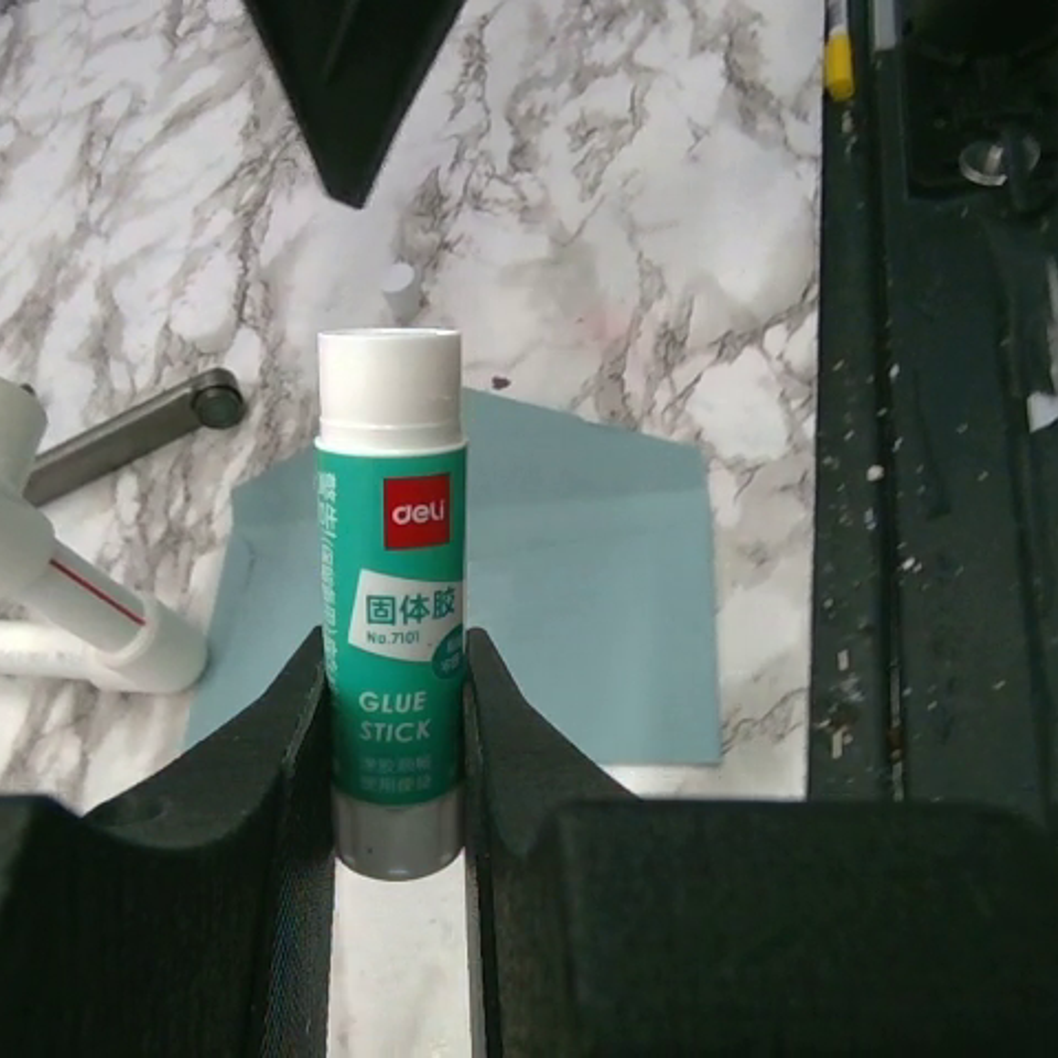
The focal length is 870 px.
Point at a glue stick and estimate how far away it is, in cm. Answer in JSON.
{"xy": [389, 441], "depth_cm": 10.2}
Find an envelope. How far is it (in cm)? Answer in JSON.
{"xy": [591, 571], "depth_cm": 35.1}
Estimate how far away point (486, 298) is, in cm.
44.0
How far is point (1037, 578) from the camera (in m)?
0.300
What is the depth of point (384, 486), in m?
0.103
